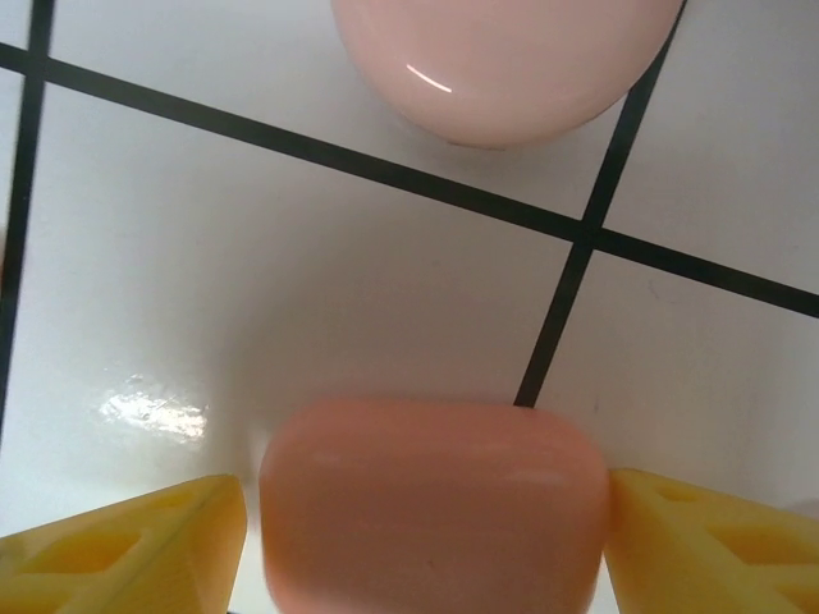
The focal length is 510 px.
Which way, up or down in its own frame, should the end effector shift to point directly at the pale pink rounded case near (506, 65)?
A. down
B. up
B.

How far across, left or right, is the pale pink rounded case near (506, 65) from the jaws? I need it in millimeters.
11 mm right

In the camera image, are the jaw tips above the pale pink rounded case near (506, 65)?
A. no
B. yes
A.

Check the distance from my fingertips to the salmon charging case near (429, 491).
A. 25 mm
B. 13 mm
B.

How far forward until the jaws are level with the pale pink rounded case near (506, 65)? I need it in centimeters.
0.7 cm

